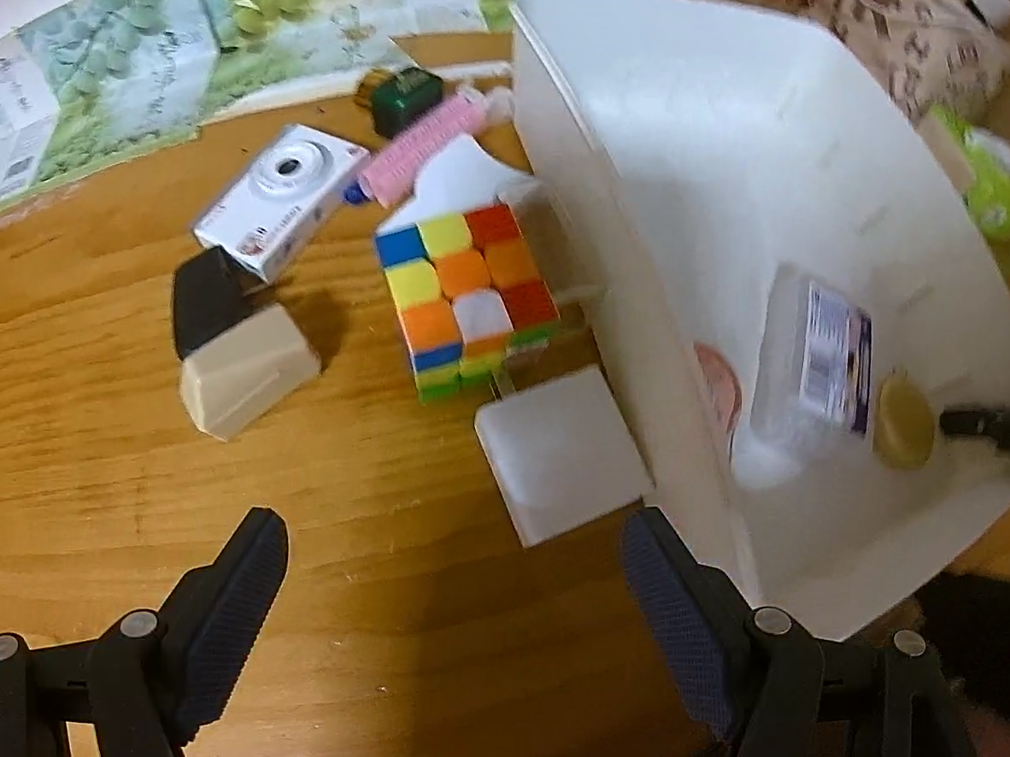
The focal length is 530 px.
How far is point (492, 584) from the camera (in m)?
0.202
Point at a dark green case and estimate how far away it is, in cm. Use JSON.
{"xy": [408, 97], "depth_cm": 25.1}
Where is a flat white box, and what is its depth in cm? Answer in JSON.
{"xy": [564, 456], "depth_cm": 19.1}
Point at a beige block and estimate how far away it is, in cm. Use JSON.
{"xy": [248, 384], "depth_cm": 19.9}
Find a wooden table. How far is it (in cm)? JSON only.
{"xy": [47, 490], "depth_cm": 21.1}
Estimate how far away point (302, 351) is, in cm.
20.4
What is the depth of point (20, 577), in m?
0.193
